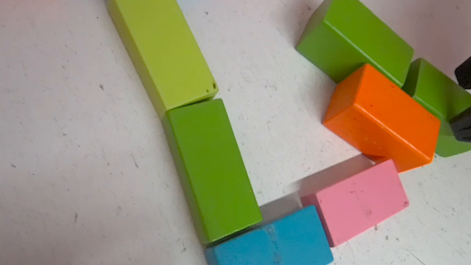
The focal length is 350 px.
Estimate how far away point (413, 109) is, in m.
0.20
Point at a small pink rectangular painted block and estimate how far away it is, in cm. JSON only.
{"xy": [360, 200], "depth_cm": 19.0}
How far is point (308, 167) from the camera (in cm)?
19.9
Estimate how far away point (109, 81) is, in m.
0.17
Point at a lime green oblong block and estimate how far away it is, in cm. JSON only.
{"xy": [346, 38], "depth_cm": 19.2}
